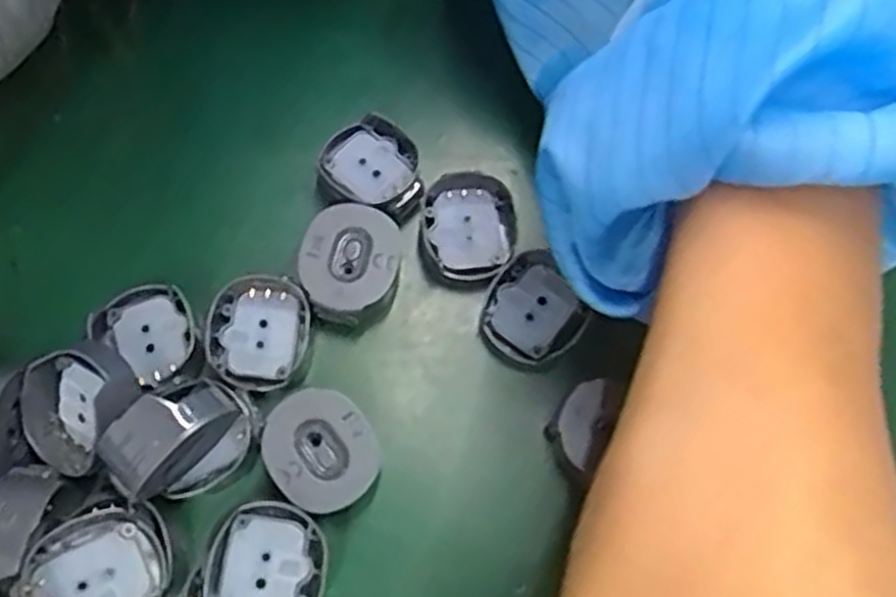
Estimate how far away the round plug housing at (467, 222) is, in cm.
20.9
